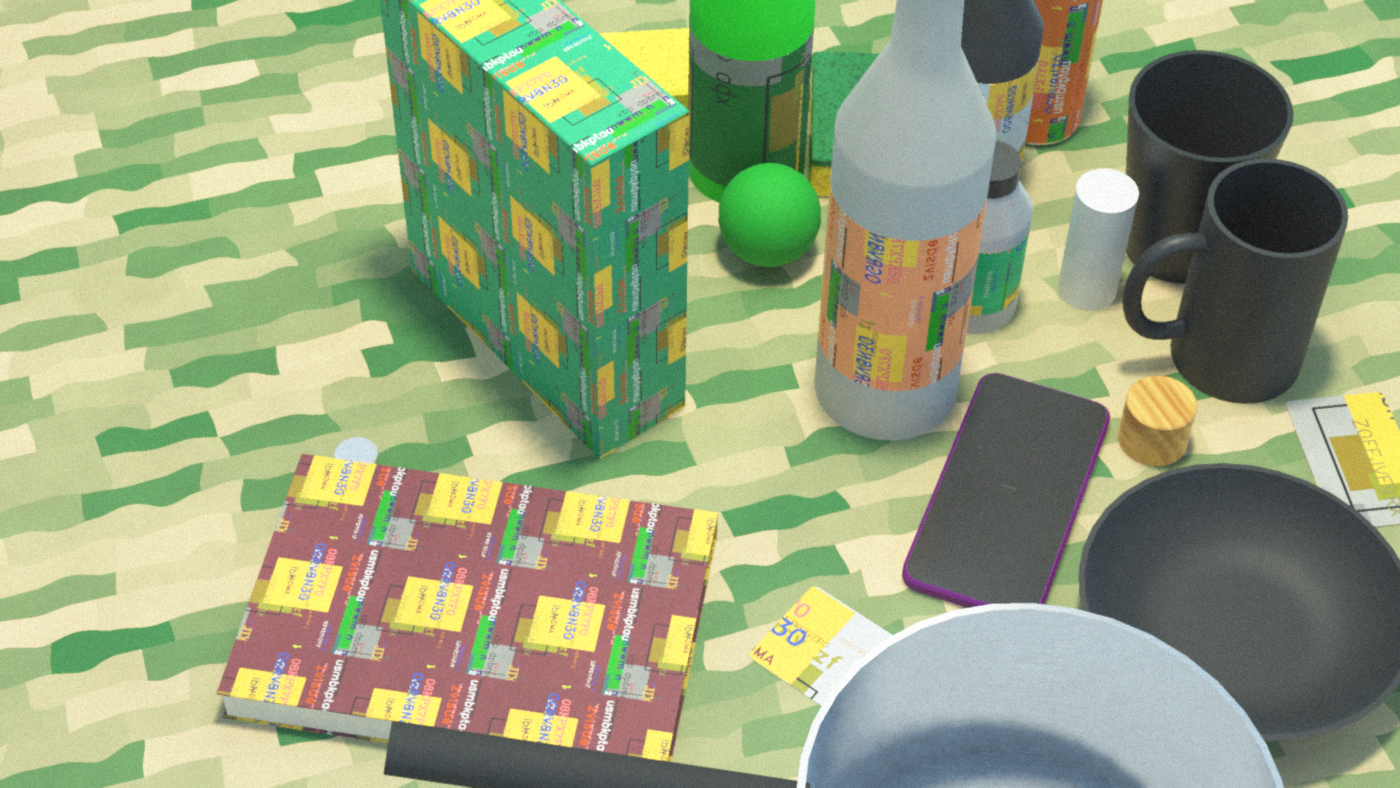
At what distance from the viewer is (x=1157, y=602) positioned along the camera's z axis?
1.147 metres

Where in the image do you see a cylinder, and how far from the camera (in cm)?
[1157,420], 118.6 cm

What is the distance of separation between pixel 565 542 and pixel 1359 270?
0.481 m

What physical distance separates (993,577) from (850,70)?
0.350 metres

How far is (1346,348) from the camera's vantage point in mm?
1261

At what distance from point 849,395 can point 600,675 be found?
0.208m

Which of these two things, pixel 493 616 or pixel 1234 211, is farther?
pixel 1234 211

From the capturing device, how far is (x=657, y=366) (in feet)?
3.886

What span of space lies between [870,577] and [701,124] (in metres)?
0.286

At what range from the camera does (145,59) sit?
1.397 meters

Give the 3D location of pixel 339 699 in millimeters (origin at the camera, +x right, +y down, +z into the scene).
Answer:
(-167, 142, 1084)

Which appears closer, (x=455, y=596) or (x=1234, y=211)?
(x=455, y=596)

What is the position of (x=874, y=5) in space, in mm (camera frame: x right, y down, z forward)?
(108, -239, 1437)

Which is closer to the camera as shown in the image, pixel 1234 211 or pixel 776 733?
pixel 776 733

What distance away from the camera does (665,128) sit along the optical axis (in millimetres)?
1062

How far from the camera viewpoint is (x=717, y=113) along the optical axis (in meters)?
1.274

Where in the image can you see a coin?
(357, 450)

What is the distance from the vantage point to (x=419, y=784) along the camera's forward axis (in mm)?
1080

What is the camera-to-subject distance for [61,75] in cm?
138.6
